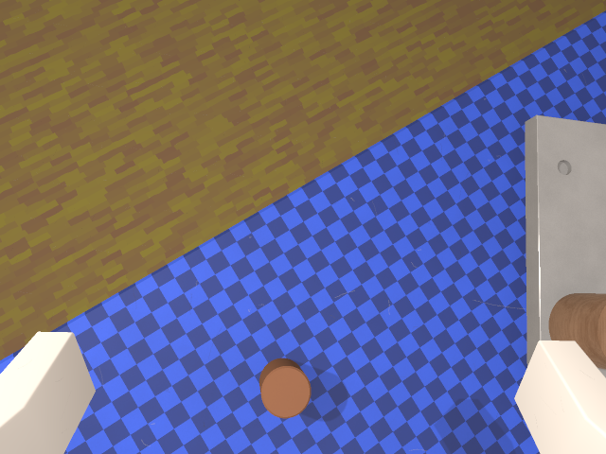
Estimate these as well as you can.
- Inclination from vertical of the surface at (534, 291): 1 degree
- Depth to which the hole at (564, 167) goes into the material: 0.004 meters
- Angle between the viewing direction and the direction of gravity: 11 degrees
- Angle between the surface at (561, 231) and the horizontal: 0 degrees
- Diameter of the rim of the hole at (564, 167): 0.011 meters
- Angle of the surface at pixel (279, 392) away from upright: 90 degrees
